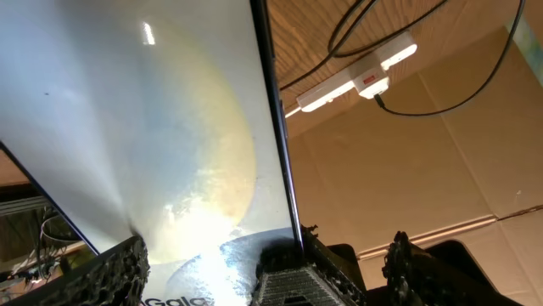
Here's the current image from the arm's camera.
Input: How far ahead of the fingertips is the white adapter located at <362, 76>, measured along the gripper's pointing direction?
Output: Approx. 372 millimetres
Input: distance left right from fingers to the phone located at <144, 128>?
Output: Left by 32 millimetres
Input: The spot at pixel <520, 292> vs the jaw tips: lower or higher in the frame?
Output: Lower
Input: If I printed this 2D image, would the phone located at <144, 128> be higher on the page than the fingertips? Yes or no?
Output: Yes
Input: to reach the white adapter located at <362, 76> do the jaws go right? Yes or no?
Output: Yes
